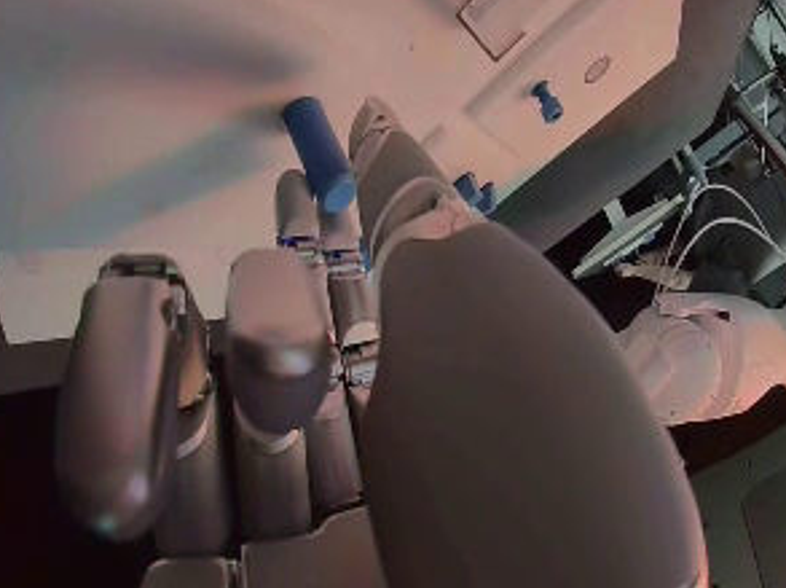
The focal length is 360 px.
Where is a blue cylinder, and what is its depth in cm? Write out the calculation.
Location: (325, 165)
Endpoints: (300, 101), (342, 208)
Size in the image = sqrt((342 - 300)^2 + (208 - 101)^2) = 115 px
Physical size: about 4.0 cm
Distance from the camera = focal length * physical size / size in the image = 360 * 4.0 / 115 = 12.5 cm
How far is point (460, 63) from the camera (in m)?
0.169
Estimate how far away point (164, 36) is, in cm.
8.6
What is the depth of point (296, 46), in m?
0.119
